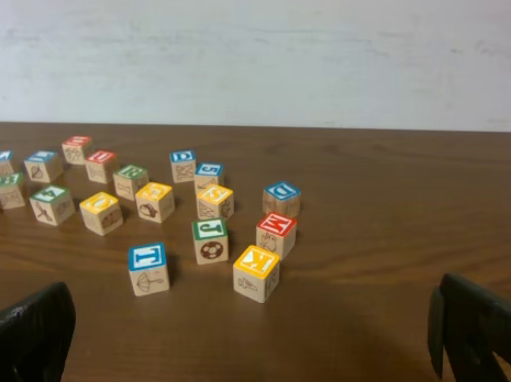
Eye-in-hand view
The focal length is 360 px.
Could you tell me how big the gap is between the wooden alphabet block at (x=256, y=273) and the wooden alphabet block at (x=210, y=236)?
30 mm.

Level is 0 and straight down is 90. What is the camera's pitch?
33°.

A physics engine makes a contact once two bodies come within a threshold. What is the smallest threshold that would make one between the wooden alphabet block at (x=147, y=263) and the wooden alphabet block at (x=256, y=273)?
54 mm.

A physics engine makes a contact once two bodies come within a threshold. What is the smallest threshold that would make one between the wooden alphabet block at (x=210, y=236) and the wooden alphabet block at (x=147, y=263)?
26 mm.

